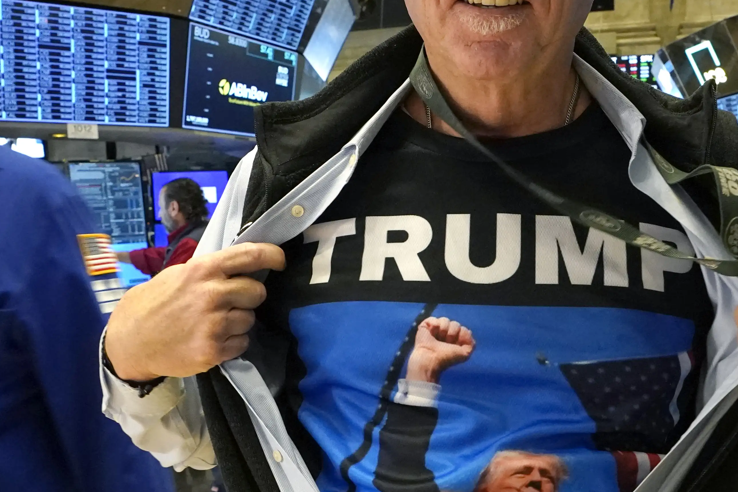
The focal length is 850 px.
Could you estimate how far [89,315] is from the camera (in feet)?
4.69

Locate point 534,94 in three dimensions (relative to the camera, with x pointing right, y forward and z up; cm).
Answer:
(21, 107, 19)

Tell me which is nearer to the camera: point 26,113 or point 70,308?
point 70,308

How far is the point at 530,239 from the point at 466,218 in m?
0.08

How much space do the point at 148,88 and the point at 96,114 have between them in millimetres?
360

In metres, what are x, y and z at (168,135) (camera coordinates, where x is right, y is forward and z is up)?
(-1.29, 5.65, 0.70)

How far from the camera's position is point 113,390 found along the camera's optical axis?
1128 millimetres

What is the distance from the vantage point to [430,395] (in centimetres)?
100

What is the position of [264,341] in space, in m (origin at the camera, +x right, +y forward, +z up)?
(-0.13, 1.11, -0.13)

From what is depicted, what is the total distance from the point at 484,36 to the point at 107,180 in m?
5.48

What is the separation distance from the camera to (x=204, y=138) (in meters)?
5.95

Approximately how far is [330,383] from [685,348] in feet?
1.43

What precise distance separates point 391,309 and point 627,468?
0.33 m

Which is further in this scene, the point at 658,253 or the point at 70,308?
the point at 70,308

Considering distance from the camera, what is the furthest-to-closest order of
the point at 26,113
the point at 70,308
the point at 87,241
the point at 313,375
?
1. the point at 26,113
2. the point at 87,241
3. the point at 70,308
4. the point at 313,375

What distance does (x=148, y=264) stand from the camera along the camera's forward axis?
4.67 meters

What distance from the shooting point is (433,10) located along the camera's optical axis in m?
1.02

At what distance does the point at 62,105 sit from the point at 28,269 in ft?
12.9

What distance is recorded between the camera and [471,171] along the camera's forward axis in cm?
106

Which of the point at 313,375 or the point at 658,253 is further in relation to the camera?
the point at 313,375

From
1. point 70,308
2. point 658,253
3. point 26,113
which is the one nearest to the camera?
point 658,253

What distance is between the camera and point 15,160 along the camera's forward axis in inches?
58.9

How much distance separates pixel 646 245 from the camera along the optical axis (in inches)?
32.7
